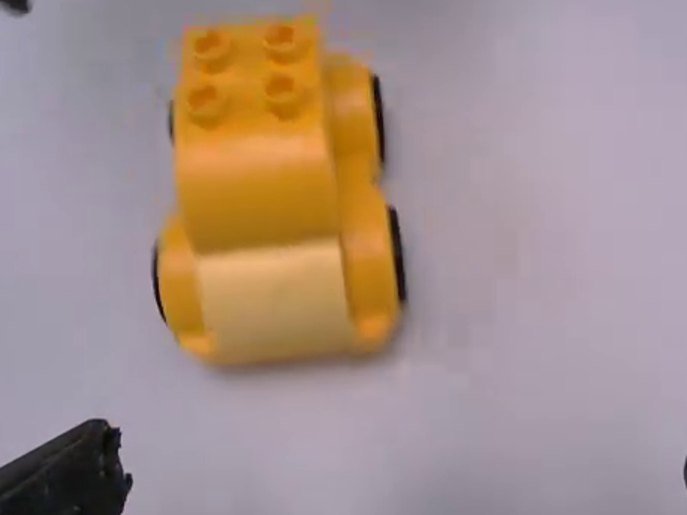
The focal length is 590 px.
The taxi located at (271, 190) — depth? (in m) Maybe 0.126 m.
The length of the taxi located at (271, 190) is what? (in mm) close to 87 mm
